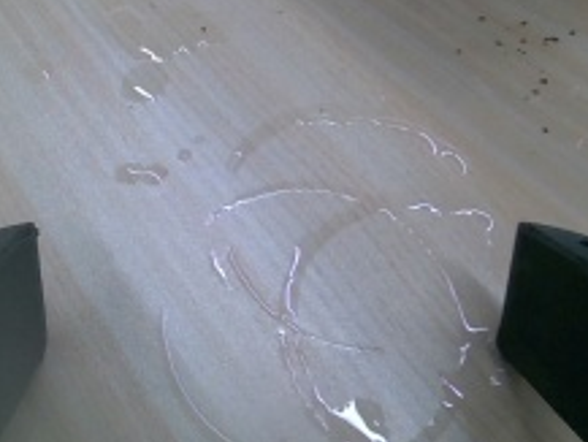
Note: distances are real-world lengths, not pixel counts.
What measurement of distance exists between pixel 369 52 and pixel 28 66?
0.078 m

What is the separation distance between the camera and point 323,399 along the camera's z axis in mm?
99

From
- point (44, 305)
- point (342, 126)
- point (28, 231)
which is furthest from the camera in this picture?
point (342, 126)

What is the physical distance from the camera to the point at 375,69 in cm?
13.6

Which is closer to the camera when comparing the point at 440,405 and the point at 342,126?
the point at 440,405

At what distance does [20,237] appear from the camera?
7.8 centimetres

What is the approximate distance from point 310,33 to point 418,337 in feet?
0.244

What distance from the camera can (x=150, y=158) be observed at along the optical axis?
0.118 meters

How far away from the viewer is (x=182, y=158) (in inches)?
4.68

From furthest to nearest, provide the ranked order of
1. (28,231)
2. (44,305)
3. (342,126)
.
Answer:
(342,126) > (44,305) > (28,231)

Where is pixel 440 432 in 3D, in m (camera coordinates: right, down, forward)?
(0.023, 0.034, 0.098)

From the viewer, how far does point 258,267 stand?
0.109 metres

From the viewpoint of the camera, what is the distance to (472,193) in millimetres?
122

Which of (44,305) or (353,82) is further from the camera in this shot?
(353,82)

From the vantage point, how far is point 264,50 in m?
0.135

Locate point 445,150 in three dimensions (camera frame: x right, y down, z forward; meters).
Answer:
(0.031, -0.015, 0.126)

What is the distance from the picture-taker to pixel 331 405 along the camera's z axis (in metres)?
0.098

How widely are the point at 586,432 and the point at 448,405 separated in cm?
2.4

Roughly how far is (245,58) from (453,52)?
0.048 meters

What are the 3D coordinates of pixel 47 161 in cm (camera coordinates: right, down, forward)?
(-5.0, -1.2, 11.5)

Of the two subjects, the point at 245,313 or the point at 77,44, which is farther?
the point at 77,44

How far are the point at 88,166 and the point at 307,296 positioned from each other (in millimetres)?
51
